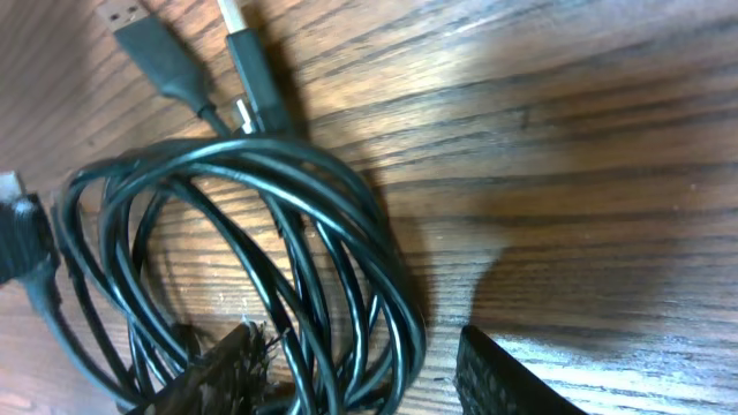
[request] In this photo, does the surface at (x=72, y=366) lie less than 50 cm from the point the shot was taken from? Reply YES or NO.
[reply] YES
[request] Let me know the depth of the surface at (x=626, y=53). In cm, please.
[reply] About 7.2 cm
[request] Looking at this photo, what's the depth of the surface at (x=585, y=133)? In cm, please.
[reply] About 7.9 cm
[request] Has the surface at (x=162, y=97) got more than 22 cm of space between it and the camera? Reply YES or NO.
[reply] NO
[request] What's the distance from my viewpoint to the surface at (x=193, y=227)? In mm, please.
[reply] About 148 mm
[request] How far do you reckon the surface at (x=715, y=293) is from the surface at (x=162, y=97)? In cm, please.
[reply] About 16.8 cm
